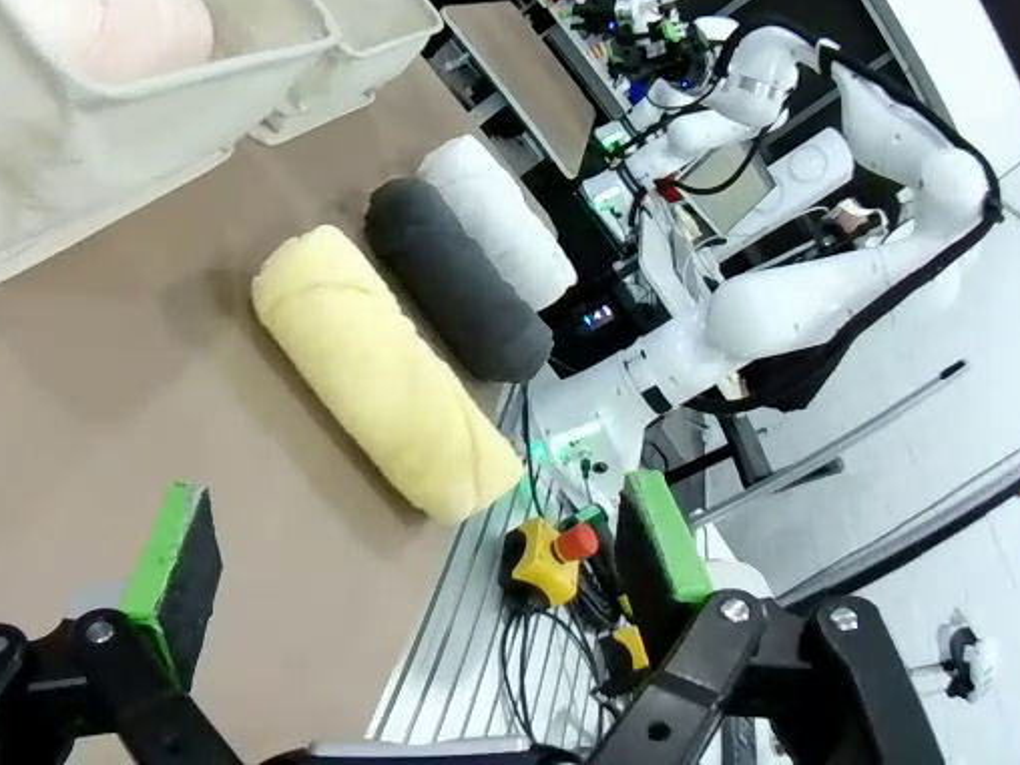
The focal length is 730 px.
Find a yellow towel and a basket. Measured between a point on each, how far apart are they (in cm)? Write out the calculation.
Yellow towel: pixel (320, 298), depth ≈ 43.8 cm
Basket: pixel (3, 153), depth ≈ 27.9 cm
Gap in the image plane ≈ 13.9 cm
Depth gap = 43.8 - 27.9 = 15.9 cm
Total distance = sqrt(gap in the image plane^2 + depth gap^2) = sqrt(13.9^2 + 15.9^2) = 21.1 cm
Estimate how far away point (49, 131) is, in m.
0.270
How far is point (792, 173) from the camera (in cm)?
380.7
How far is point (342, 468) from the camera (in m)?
0.458
